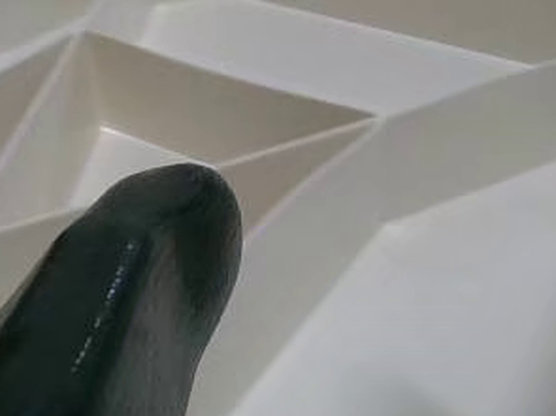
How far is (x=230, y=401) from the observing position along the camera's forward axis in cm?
15.6

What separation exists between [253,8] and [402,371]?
0.197 metres

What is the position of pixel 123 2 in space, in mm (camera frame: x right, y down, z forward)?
(-57, -77, 288)

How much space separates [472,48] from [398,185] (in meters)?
0.110

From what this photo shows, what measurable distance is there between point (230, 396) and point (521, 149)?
110 millimetres

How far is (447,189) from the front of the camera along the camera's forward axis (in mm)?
205

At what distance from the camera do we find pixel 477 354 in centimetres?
16.6

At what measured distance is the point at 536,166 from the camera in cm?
21.8

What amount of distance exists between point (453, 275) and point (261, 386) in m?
0.056

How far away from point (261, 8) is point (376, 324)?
18.1 cm

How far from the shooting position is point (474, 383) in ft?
0.522

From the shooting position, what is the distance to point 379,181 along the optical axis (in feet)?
0.620

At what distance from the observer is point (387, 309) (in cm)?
17.9

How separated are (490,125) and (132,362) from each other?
15.4 centimetres

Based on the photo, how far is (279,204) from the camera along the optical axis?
0.159 m

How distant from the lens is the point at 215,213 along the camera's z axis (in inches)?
3.69

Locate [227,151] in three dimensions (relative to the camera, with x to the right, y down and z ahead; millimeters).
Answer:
(-14, -16, 216)

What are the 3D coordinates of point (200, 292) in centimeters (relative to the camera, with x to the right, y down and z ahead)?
(-0.9, 1.0, 9.2)
